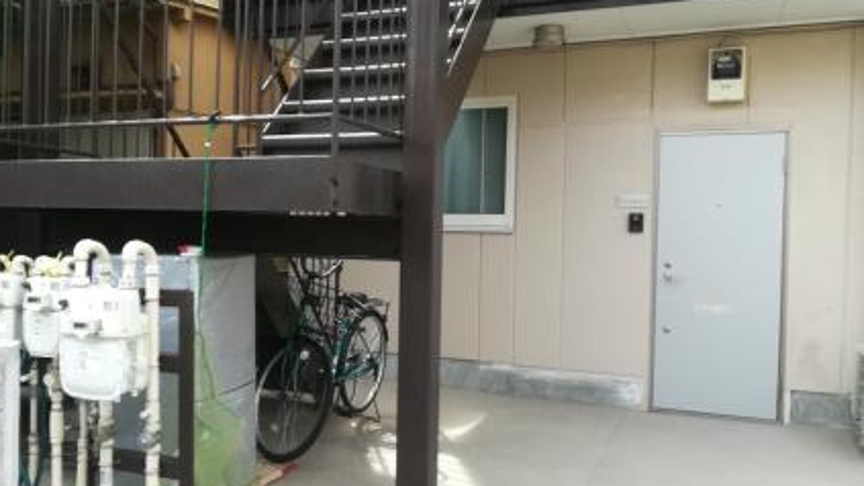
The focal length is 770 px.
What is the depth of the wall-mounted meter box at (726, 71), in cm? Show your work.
Edges: (726, 46), (726, 103)
Actual span ≈ 38.8 cm
Span in pixels = 103 - 46 = 57 px
Distance = focal length × actual span / span in pixels = 770 × 38.8 / 57 = 524.1 cm
